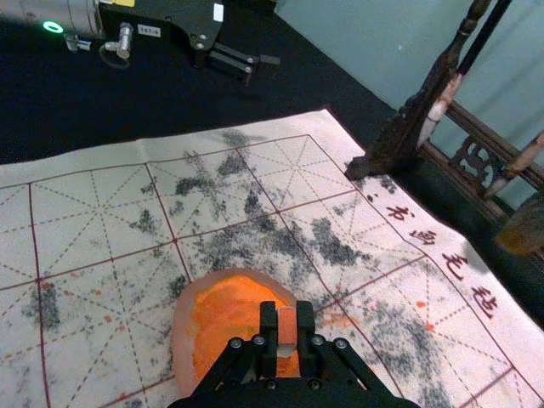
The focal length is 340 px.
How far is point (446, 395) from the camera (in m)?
0.22
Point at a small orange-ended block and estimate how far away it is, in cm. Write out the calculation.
Pixel: (286, 314)
Opposite edges: (287, 308), (287, 356)
Apparent span = 356 − 308 = 48 px
Actual span ≈ 2.2 cm
Depth = focal length × actual span ÷ apparent span = 340 × 2.2 ÷ 48 = 15.6 cm
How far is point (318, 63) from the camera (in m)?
0.55
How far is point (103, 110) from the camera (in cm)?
37.5
